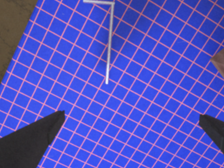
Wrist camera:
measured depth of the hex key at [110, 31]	204 mm.
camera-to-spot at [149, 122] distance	233 mm.
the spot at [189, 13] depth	204 mm.
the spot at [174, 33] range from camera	209 mm.
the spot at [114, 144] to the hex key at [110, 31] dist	120 mm.
